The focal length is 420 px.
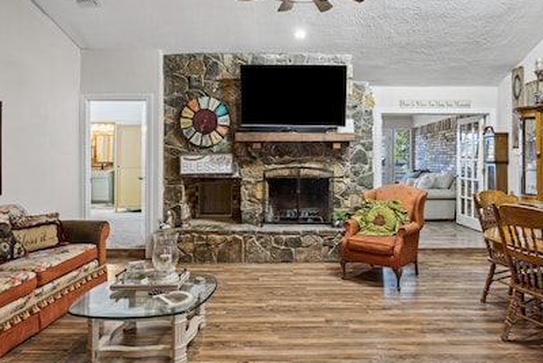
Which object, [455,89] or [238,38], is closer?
[238,38]

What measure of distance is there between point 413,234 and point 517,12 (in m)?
2.69

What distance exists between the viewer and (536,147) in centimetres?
440

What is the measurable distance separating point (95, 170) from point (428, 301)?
8.09 meters

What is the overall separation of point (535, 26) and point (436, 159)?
14.6ft

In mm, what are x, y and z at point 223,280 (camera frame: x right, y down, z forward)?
(-477, 1001, 4411)

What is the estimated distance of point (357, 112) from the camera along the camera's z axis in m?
5.83

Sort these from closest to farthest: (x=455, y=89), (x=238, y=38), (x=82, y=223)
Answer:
(x=82, y=223) → (x=238, y=38) → (x=455, y=89)

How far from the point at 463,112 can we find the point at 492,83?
0.59 metres

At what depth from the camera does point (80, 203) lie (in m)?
5.53

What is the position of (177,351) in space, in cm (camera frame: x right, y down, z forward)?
(-56, 102, 268)

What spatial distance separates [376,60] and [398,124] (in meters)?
5.06

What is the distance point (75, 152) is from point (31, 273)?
2.53 meters

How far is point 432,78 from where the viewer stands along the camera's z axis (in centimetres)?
592

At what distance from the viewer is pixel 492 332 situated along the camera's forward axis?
301 cm

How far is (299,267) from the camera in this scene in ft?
16.1

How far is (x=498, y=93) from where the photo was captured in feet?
19.8

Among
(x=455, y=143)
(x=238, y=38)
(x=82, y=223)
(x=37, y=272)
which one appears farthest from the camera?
(x=455, y=143)

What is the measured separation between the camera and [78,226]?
418 centimetres

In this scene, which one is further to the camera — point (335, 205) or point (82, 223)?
point (335, 205)

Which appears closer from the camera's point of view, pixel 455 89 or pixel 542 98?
pixel 542 98

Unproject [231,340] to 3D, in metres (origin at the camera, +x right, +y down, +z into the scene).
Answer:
(-0.27, 1.09, 3.01)

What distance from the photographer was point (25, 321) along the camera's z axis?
3079mm
